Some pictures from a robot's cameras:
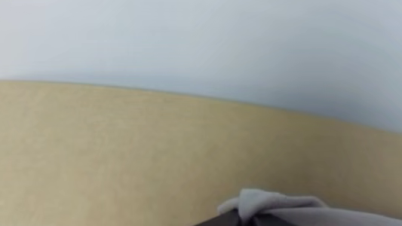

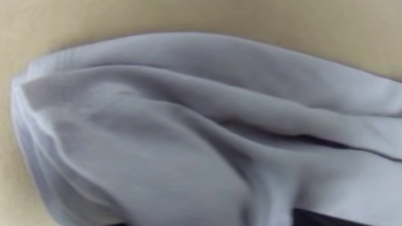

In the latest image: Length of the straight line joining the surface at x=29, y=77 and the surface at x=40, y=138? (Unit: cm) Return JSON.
{"estimate_cm": 2.7}
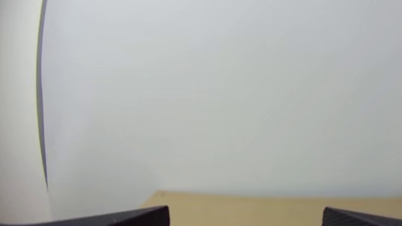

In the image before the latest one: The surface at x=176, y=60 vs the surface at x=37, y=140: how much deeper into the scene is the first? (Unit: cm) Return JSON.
{"estimate_cm": 3.0}
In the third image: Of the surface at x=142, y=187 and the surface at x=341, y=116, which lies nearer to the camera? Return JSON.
{"estimate": "surface at x=341, y=116"}
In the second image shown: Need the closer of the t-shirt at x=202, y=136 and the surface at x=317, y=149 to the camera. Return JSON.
{"estimate": "t-shirt at x=202, y=136"}
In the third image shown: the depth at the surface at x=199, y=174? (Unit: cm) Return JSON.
{"estimate_cm": 58.6}
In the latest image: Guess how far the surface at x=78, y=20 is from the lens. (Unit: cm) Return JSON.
{"estimate_cm": 63.9}
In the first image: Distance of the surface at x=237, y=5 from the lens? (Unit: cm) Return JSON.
{"estimate_cm": 21.8}
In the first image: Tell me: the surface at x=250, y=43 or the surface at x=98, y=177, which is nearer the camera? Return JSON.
{"estimate": "surface at x=98, y=177"}
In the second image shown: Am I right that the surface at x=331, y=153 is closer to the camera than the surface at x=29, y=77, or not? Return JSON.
{"estimate": false}
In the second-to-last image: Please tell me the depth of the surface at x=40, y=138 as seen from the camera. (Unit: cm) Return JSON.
{"estimate_cm": 9.3}
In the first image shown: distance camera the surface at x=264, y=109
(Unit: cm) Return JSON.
{"estimate_cm": 26.1}
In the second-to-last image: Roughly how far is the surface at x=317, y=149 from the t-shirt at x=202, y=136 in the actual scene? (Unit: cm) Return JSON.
{"estimate_cm": 7.5}
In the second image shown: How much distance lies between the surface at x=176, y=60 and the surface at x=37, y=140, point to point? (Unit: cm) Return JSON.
{"estimate_cm": 7.3}
